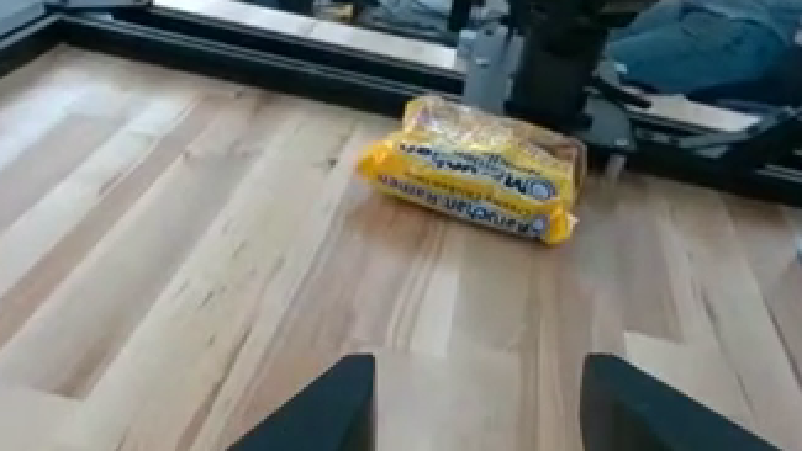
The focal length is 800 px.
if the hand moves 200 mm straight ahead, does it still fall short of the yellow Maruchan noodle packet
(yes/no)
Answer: Yes
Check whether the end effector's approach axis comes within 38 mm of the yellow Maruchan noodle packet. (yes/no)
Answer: No
